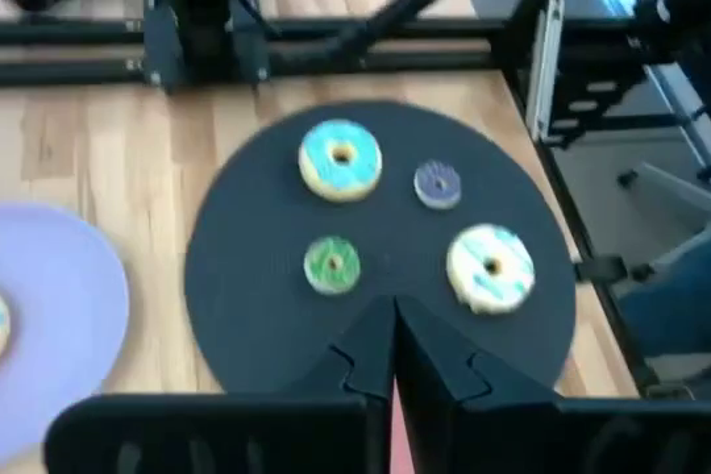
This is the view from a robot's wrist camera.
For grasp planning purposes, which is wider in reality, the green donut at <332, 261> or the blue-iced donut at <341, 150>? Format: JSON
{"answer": "blue-iced donut"}
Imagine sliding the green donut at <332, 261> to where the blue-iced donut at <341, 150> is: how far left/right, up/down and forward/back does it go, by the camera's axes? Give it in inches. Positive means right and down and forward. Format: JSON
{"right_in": 0.3, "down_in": -4.3, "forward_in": 1.5}
